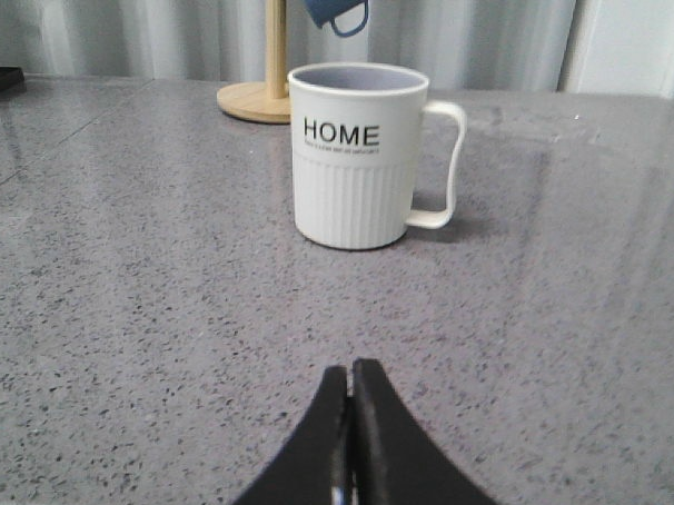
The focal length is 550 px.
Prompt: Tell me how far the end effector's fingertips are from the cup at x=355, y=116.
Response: About 0.211 metres.

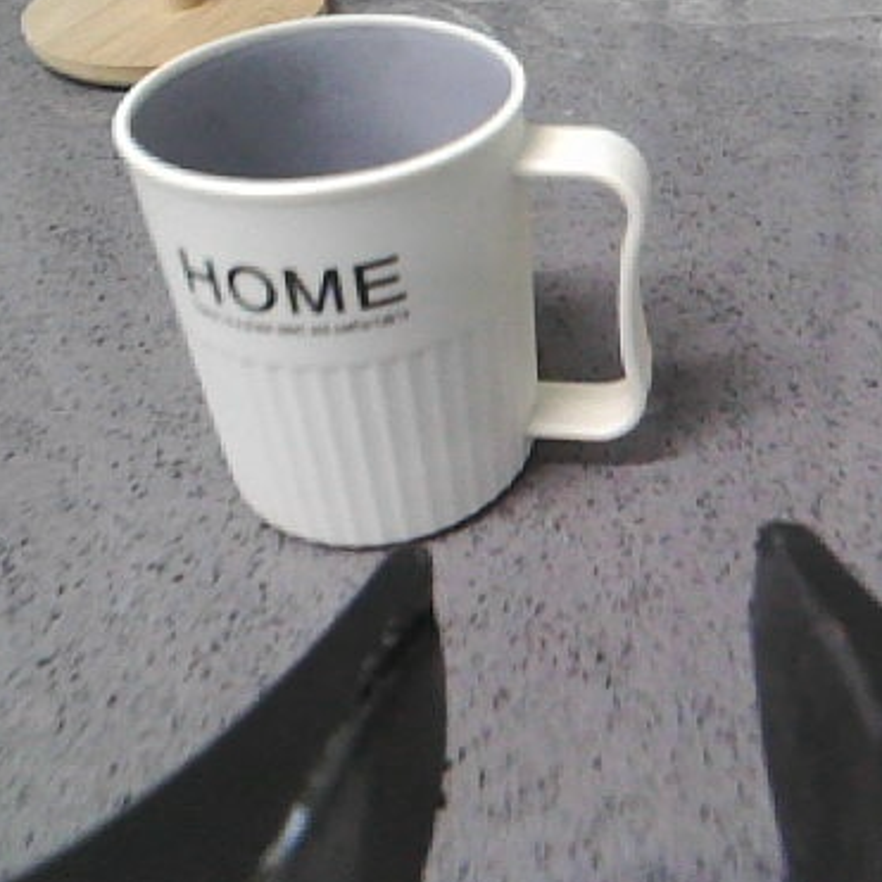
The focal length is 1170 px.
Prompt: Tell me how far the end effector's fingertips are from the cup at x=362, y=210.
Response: About 0.118 metres.

